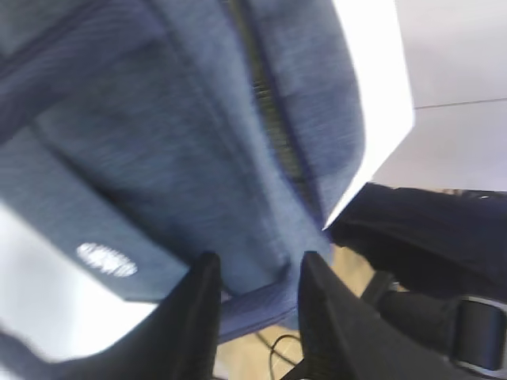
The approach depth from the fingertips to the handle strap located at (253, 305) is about 0.008 metres.
